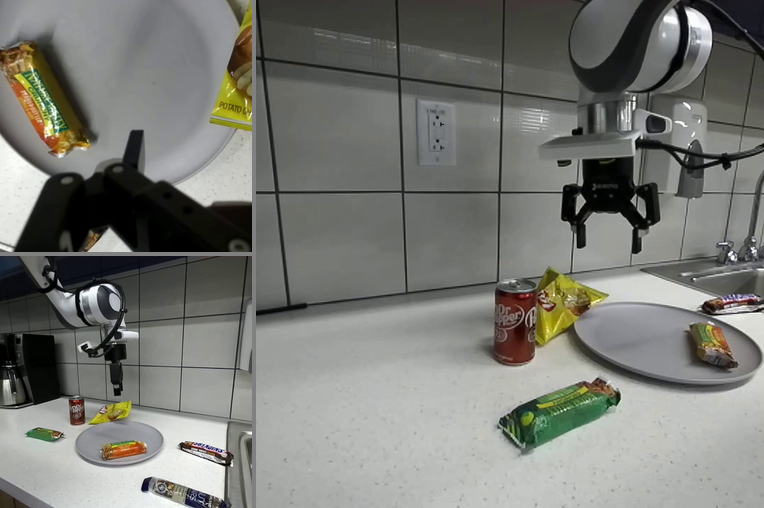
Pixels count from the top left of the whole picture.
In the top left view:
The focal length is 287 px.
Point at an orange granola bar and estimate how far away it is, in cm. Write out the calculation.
Position in the image: (42, 101)
Opposite edges: (13, 46), (71, 150)
Size in the image = √((71 - 13)² + (150 - 46)²) = 119 px
Real size ≈ 11.7 cm
Depth = focal length · real size / size in the image = 287 · 11.7 / 119 = 28.2 cm
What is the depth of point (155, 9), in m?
0.256
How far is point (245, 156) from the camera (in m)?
0.319
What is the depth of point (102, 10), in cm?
26.0
